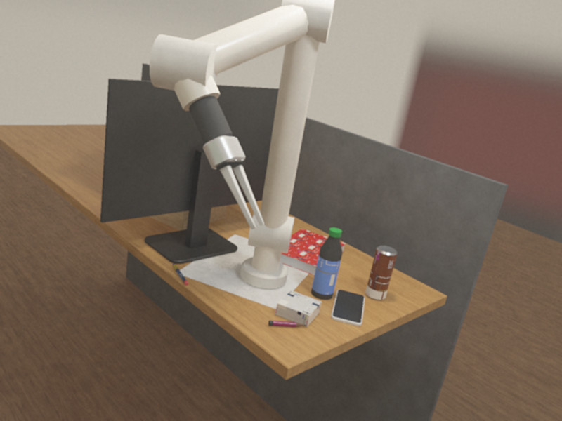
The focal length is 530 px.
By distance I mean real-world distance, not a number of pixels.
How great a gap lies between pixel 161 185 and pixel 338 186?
2.363ft

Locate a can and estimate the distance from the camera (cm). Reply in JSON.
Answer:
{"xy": [381, 272], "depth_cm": 131.8}

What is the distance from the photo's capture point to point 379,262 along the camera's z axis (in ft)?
4.31

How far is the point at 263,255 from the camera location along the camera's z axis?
129.6 centimetres

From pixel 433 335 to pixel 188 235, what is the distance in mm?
819

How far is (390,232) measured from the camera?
1701 mm

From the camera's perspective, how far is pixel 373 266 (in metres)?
1.33

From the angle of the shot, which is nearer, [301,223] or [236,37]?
[236,37]

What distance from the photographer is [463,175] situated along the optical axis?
4.921 ft

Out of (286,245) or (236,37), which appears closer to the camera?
(236,37)

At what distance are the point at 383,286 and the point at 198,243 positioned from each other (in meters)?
0.51

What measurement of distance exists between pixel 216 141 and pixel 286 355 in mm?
459

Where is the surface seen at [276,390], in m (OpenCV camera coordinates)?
(-0.019, 0.756, 2.207)

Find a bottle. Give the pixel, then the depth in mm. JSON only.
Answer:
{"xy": [327, 266], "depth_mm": 1271}

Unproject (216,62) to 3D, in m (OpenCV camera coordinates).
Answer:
(-0.115, -0.262, 0.927)

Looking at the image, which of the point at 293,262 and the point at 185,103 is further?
the point at 293,262

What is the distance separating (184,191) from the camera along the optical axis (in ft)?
4.51

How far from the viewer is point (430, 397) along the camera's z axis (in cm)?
166.5

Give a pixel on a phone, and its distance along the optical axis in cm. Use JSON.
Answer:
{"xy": [348, 308], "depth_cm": 126.5}

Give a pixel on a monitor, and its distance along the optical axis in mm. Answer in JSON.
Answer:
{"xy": [177, 163], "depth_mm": 1328}

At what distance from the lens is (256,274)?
4.243 ft
